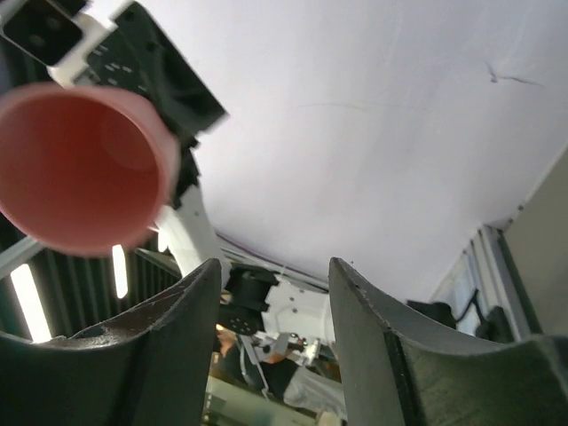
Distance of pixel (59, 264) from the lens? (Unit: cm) The camera is 267.8 cm from pixel (59, 264).
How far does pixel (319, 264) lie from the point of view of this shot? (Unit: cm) 86.2 cm.
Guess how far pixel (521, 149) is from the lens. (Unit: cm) That's 59.6 cm.
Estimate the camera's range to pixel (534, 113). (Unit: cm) It's about 56.2 cm away.
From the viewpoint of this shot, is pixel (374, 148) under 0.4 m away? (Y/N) N
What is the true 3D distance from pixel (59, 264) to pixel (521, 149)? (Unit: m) roughly 3.040 m
